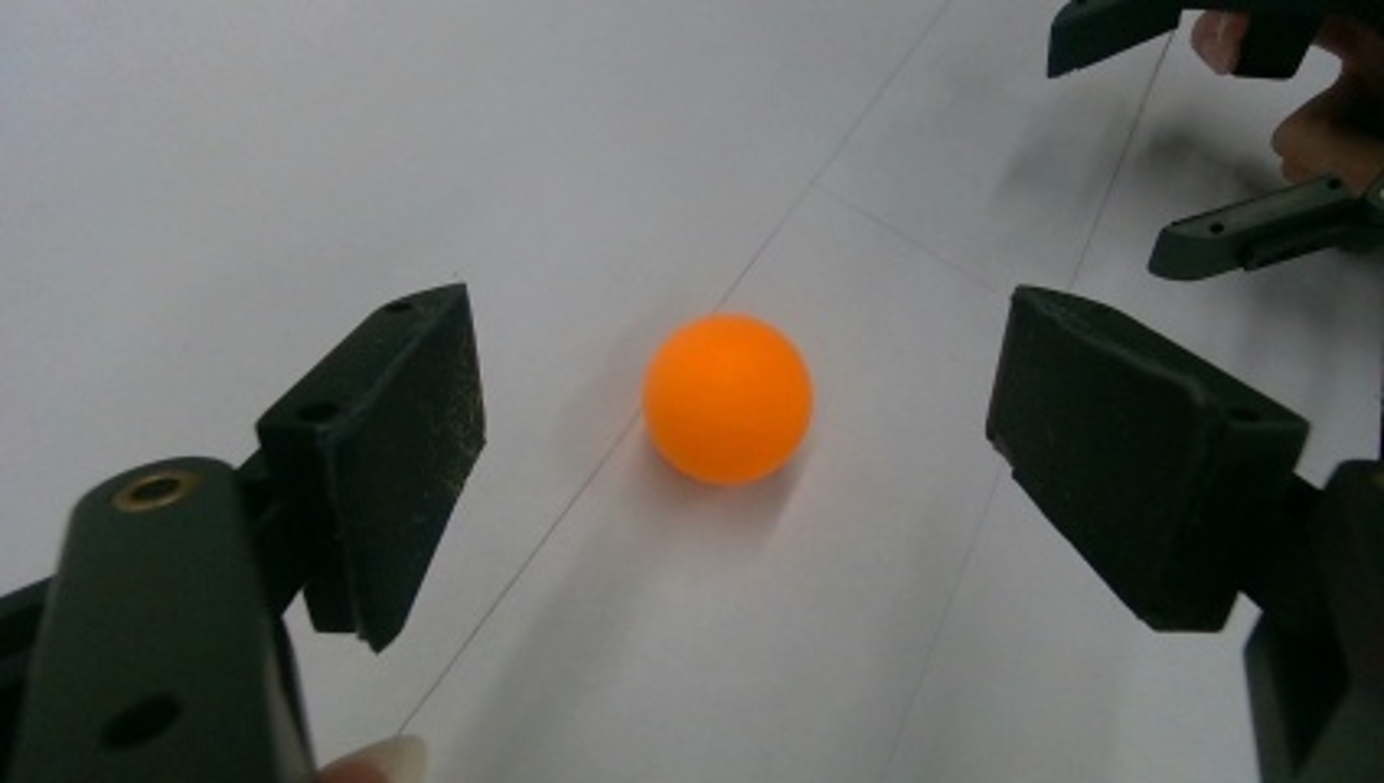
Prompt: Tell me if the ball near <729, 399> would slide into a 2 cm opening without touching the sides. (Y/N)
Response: N

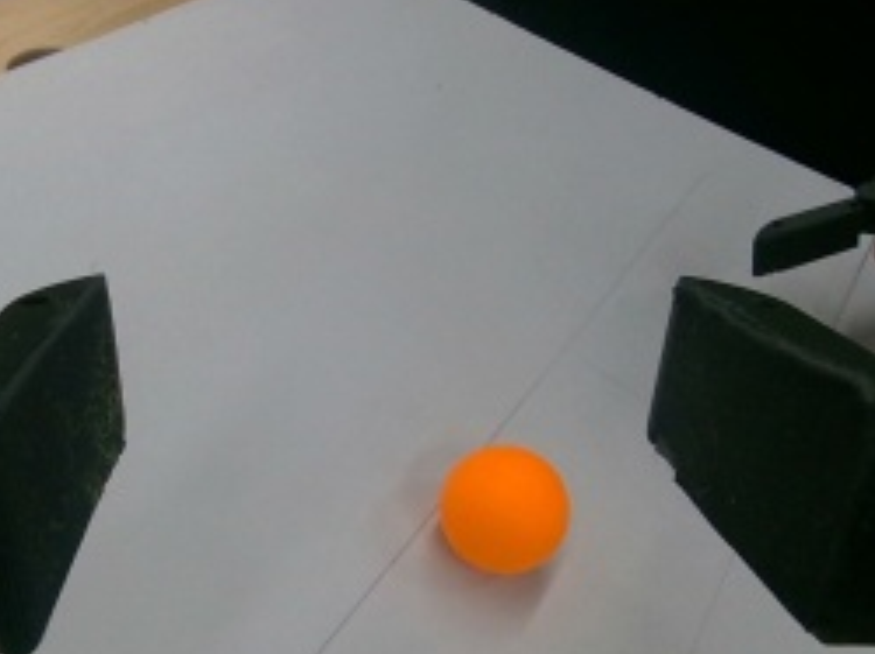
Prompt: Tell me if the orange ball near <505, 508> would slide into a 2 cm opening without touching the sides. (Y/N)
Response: N

